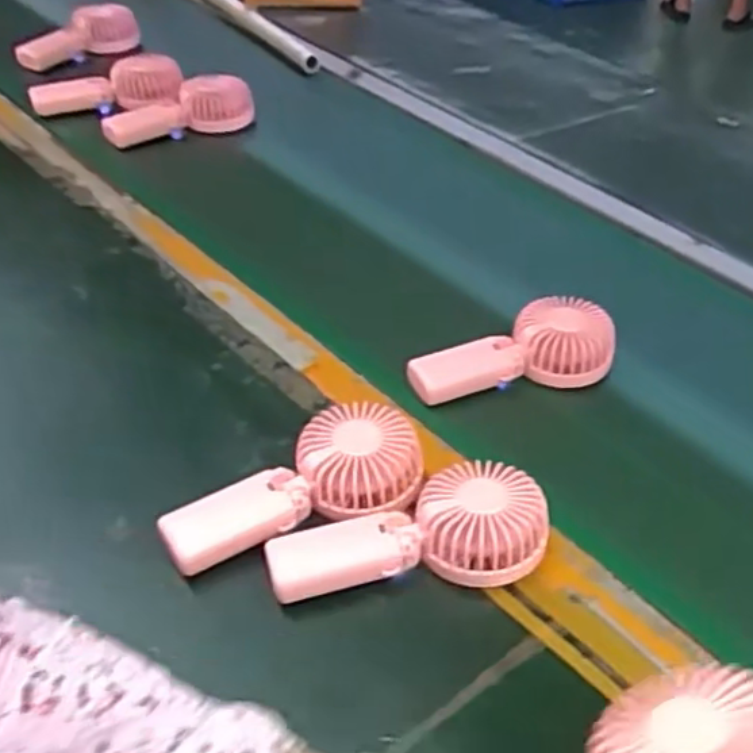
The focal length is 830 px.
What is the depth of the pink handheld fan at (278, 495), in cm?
56.9
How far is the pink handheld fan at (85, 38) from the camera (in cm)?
112.7
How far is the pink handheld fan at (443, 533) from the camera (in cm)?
55.2
